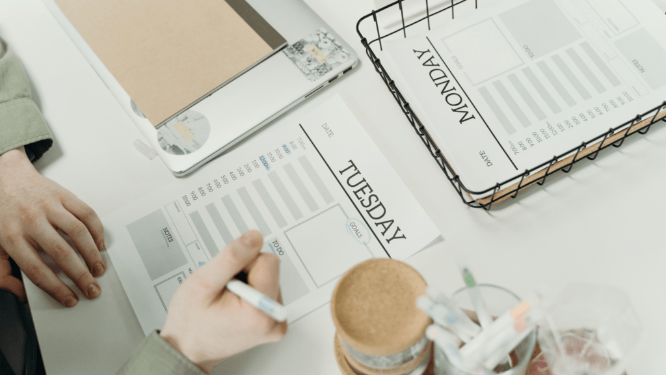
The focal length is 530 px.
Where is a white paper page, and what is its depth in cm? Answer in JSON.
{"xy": [279, 200], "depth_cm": 53.3}
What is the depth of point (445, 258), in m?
0.49
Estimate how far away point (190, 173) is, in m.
0.56
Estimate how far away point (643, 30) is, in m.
0.52
